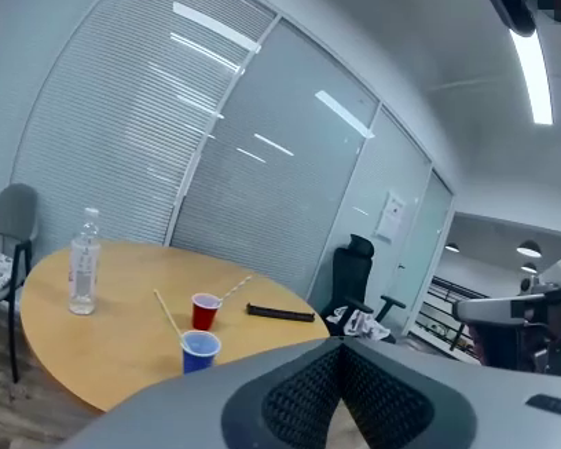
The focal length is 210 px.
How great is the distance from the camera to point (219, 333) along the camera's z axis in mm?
527

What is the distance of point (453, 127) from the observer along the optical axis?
6.823 feet

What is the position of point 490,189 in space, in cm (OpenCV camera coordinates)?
(293.9, -56.4, 199.2)

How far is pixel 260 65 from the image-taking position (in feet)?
3.972

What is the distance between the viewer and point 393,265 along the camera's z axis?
205.6cm

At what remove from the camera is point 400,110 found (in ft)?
5.588

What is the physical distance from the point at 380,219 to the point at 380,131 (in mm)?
838

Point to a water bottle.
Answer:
(84, 263)

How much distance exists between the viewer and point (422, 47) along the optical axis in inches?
60.78

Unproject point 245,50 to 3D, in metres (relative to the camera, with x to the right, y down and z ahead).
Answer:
(-0.284, -1.107, 1.157)

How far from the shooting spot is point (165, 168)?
1166mm

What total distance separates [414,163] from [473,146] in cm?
180.0

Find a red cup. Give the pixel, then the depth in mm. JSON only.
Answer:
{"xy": [208, 310], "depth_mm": 507}

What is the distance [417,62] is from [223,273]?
108.07 inches

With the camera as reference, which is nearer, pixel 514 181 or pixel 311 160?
pixel 311 160

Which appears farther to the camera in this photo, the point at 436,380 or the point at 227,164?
the point at 227,164

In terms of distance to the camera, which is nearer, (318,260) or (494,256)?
(318,260)

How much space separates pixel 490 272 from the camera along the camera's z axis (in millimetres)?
3624

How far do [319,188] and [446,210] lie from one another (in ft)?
7.285
